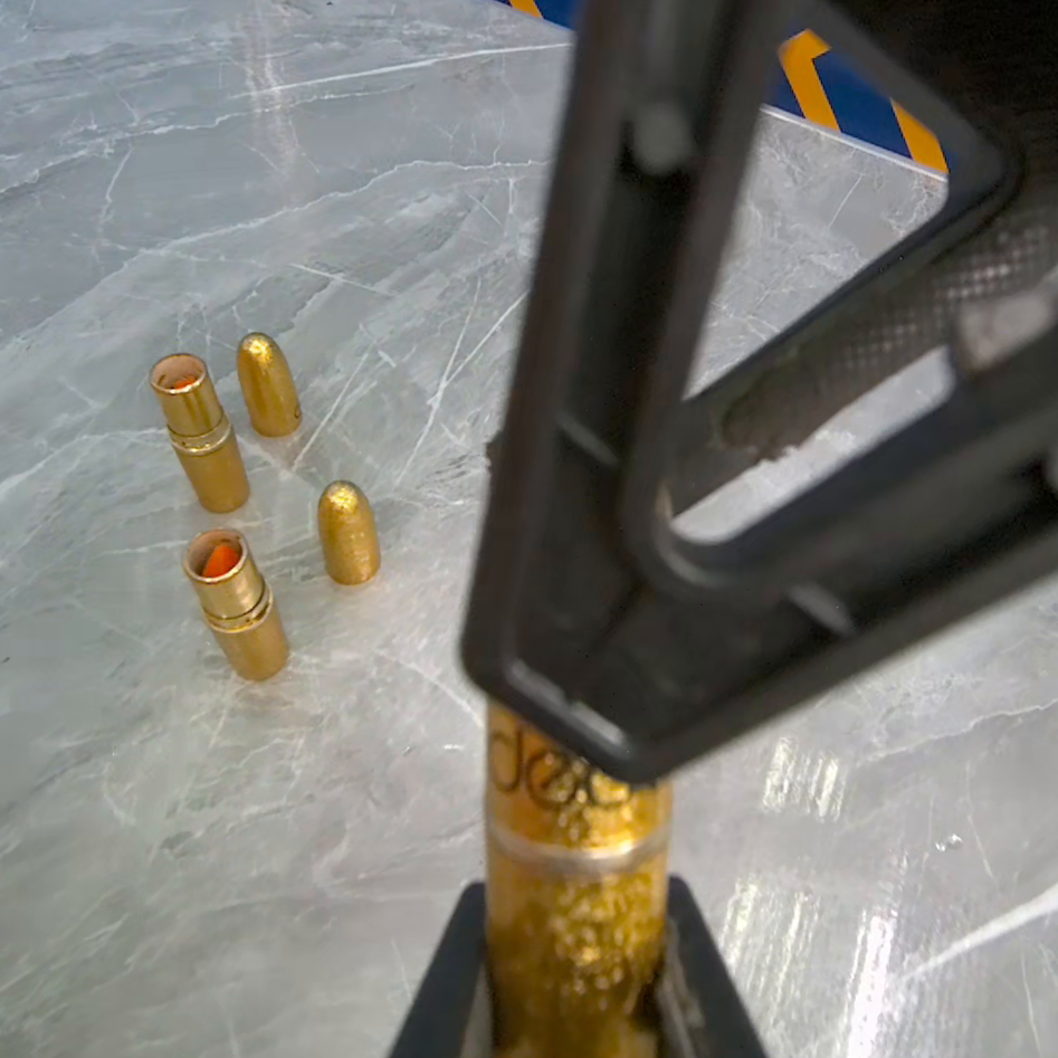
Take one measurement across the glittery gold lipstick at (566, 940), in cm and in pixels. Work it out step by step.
Physical size ≈ 1.7 cm
Opposite edges: (486, 940), (663, 940)
Size in pixels = 663 - 486 = 177 px
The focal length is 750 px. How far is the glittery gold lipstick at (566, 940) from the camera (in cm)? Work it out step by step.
Depth = focal length × physical size / size in pixels = 750 × 1.7 / 177 = 7.2 cm
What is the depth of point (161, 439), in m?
0.288
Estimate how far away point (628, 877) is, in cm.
7.1
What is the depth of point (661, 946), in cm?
7.5
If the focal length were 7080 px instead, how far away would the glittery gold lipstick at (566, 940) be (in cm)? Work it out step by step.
Depth = focal length × physical size / size in pixels = 7080 × 1.7 / 177 = 68.0 cm
